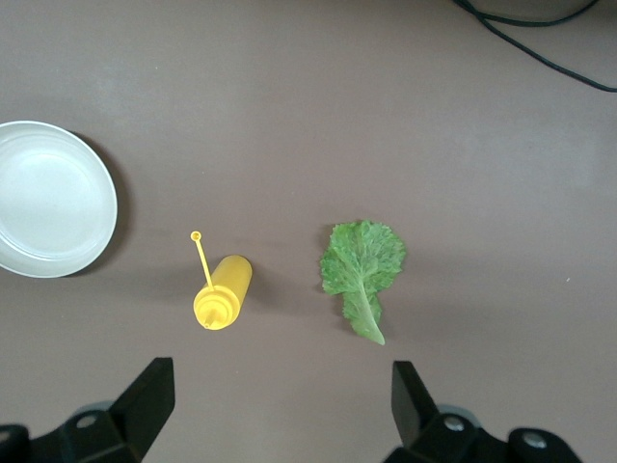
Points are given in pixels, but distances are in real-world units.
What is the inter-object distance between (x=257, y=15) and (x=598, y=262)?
1.945ft

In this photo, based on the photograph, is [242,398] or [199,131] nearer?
[199,131]

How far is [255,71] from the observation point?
0.478 meters

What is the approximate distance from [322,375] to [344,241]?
0.211 m

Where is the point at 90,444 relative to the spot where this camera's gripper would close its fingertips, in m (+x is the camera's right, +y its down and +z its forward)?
(-0.047, -0.005, -0.067)

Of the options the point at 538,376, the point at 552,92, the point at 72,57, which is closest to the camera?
the point at 72,57

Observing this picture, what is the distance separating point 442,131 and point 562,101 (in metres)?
0.171

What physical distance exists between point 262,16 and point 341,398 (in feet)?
1.790

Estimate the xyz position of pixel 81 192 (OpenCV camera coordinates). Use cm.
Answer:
(-30.2, -5.4, 48.8)

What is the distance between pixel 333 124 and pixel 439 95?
0.483 feet

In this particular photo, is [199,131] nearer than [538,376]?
Yes

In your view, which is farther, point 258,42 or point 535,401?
point 535,401

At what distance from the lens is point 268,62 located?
1.565 feet

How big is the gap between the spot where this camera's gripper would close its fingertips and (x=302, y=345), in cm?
39.9

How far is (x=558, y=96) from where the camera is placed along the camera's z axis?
503 millimetres

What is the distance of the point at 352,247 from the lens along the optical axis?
0.509 m

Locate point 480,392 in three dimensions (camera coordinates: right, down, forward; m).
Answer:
(0.264, 0.248, 0.577)

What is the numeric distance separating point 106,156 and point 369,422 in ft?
1.776

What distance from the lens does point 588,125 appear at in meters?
0.512

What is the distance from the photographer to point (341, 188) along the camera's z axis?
0.511 m

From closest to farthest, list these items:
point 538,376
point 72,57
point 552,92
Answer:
point 72,57, point 552,92, point 538,376

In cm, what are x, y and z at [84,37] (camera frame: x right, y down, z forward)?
(-28.3, -24.5, 46.1)

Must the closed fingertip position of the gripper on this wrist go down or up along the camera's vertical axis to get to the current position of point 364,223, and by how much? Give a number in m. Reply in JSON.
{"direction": "up", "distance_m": 0.073}

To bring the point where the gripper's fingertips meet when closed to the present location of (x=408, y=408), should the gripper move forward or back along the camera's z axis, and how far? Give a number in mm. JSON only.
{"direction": "back", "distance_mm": 41}

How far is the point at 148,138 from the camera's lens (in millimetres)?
486

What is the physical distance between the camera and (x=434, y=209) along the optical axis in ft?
1.714

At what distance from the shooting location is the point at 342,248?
504mm
